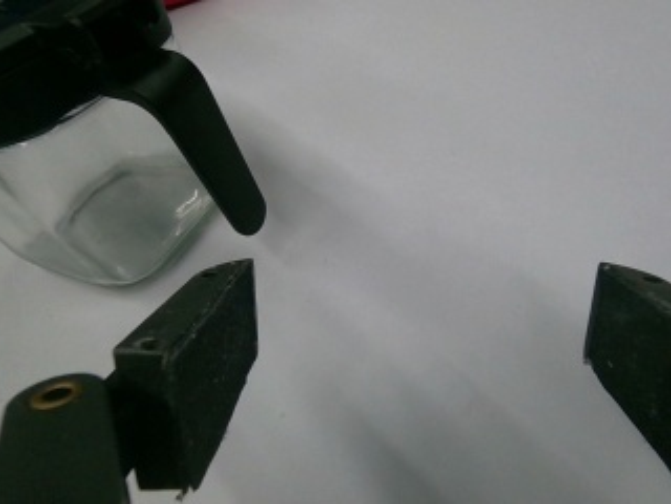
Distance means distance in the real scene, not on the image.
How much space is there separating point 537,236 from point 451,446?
81 millimetres

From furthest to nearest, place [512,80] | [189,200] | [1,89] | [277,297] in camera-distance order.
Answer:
[512,80] > [189,200] > [277,297] > [1,89]

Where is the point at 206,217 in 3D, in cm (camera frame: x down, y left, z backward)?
(-1.4, 5.2, -19.2)

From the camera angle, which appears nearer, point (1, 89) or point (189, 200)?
point (1, 89)

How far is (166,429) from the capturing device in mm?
65

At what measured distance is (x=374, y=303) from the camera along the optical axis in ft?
0.50

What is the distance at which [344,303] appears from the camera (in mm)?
155

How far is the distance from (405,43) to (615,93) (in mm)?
117

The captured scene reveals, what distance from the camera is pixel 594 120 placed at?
194 millimetres

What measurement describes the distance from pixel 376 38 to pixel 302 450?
231mm

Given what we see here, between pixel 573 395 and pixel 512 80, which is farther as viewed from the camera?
pixel 512 80

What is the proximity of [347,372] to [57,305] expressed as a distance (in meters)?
0.11

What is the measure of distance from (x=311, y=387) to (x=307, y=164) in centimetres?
10.3

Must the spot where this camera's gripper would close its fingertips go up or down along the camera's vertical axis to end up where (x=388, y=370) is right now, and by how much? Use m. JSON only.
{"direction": "down", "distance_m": 0.029}

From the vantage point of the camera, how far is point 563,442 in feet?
0.38

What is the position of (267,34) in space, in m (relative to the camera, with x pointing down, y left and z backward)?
(-0.136, 0.042, -0.289)

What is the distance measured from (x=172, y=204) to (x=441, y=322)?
12.1 cm

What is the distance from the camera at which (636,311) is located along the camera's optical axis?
7.4 centimetres

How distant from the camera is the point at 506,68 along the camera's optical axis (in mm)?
230

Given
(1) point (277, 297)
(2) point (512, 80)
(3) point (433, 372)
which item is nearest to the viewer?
(3) point (433, 372)

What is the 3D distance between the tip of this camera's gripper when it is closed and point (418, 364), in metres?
0.04

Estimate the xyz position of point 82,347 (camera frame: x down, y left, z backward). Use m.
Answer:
(0.032, 0.085, -0.161)

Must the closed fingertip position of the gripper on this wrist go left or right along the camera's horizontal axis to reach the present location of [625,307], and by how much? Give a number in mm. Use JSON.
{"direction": "right", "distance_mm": 33}

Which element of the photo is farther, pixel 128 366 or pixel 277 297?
pixel 277 297

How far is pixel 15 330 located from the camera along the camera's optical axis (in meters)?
0.17

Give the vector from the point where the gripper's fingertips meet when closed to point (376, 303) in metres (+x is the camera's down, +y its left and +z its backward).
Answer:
(0.011, 0.005, -0.042)

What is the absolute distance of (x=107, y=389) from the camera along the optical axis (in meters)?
0.07
